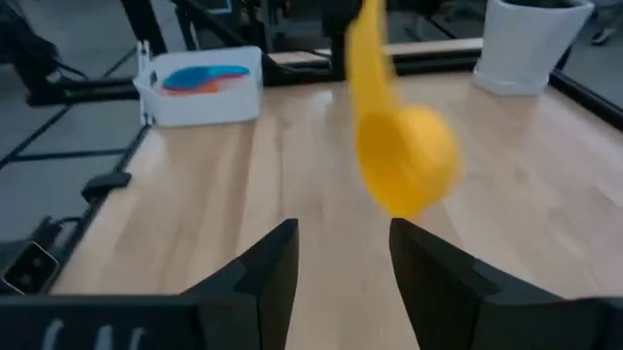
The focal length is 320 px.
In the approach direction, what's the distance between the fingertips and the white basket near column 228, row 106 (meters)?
0.401m.
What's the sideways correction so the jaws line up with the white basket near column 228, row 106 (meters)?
Left by 0.144m.
